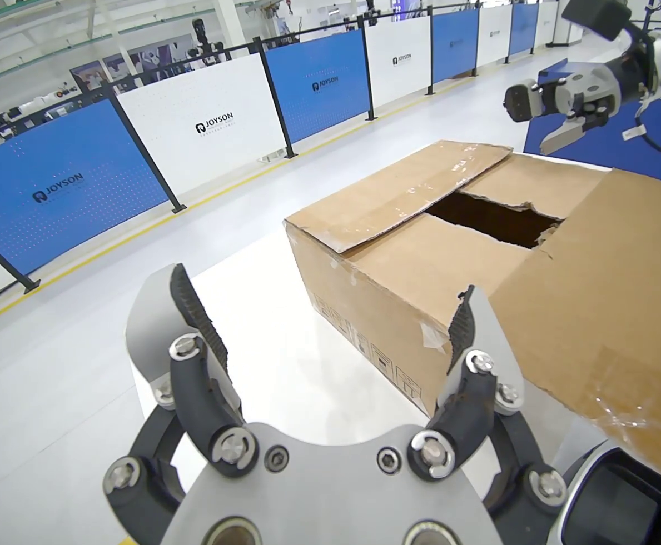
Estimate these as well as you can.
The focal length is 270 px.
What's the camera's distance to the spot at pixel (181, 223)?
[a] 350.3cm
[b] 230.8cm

[b]

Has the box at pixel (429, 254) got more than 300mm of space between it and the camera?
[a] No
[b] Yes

[a]

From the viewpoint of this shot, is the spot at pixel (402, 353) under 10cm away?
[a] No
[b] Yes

[a]

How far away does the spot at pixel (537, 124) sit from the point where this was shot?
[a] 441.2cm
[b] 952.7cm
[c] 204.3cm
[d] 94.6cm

[d]

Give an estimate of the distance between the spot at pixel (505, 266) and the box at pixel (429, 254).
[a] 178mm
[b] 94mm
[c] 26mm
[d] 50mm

[d]

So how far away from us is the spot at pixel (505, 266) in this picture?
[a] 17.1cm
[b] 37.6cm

[a]

